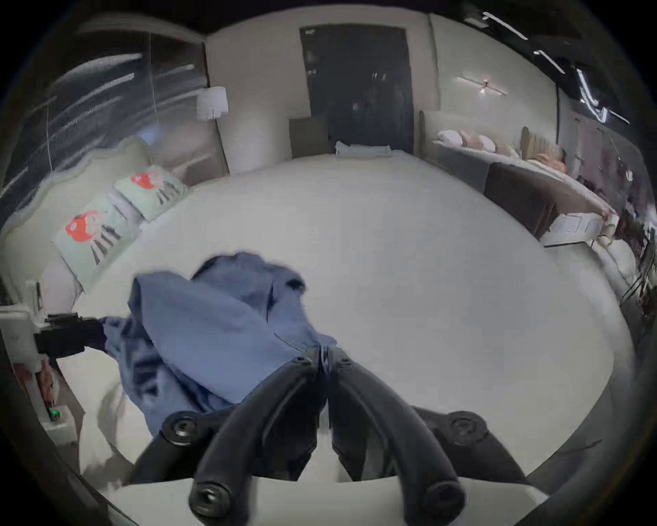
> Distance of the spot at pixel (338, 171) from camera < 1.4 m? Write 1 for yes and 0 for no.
1
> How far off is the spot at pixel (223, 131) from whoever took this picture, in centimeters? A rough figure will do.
Approximately 212 cm
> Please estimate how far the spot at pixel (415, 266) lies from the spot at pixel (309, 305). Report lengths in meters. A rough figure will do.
Approximately 0.16 m
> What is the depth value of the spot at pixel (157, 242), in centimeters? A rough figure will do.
Approximately 50 cm
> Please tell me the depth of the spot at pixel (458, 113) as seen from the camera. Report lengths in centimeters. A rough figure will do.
Approximately 188 cm
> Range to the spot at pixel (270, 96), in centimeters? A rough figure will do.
Approximately 190 cm
